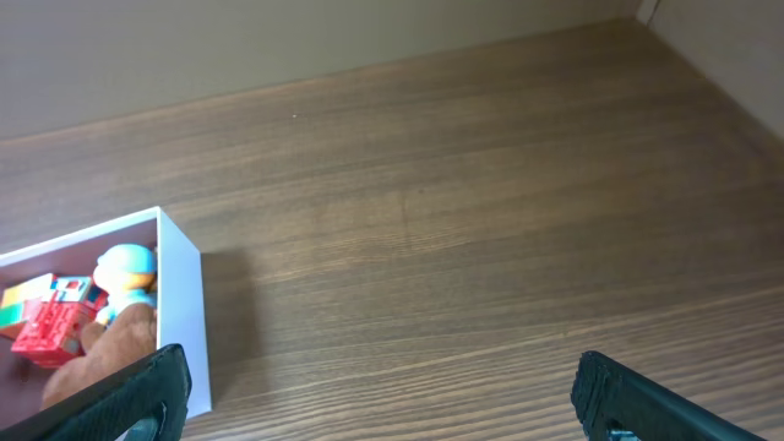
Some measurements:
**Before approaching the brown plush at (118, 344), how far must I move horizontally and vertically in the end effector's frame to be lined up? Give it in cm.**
22.9 centimetres left, 16.3 centimetres down

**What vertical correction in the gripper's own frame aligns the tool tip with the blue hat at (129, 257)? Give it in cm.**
12.5 centimetres down

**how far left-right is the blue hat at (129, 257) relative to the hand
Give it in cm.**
25.7 centimetres left

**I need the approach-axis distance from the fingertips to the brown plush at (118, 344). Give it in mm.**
185 millimetres

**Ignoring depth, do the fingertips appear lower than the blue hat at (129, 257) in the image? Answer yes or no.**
yes

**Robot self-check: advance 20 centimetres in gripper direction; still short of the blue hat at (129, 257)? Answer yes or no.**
yes

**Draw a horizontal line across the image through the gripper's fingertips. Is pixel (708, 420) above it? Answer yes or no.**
no

